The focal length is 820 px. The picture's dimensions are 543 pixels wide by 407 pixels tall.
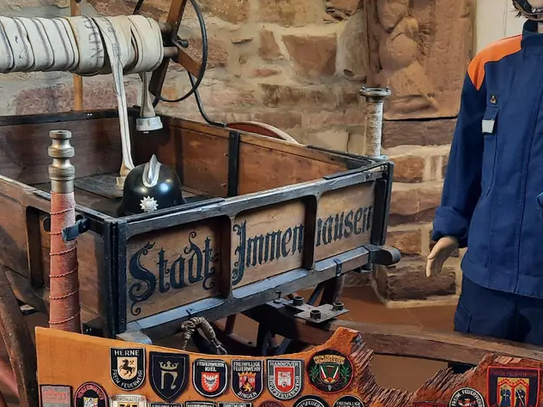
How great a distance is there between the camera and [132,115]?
2.73 metres

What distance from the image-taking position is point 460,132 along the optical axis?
196 centimetres

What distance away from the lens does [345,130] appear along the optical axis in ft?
12.2

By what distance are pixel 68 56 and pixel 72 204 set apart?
895mm

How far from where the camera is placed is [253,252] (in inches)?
71.2

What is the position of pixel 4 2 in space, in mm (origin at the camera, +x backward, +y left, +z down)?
(-3288, 1036, -781)

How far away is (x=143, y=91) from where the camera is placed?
100 inches

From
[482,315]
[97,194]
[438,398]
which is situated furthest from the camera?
[97,194]

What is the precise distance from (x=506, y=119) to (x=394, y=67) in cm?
151

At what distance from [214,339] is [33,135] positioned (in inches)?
40.5

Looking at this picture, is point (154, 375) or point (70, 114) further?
point (70, 114)

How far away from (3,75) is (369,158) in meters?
1.84

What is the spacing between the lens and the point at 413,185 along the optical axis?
3407mm

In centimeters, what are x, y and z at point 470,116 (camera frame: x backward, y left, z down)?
(-194, -47, -20)

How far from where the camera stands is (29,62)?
2281mm

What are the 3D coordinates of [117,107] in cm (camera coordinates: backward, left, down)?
(-264, 49, -30)

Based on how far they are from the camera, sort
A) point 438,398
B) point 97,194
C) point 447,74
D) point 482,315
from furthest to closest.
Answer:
1. point 447,74
2. point 97,194
3. point 482,315
4. point 438,398

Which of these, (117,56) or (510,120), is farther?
(117,56)

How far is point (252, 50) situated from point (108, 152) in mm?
1016

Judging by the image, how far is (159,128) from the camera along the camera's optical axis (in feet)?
8.55

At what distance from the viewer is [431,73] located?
129 inches

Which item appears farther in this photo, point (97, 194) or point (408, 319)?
point (408, 319)

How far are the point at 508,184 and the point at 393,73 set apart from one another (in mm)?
1564
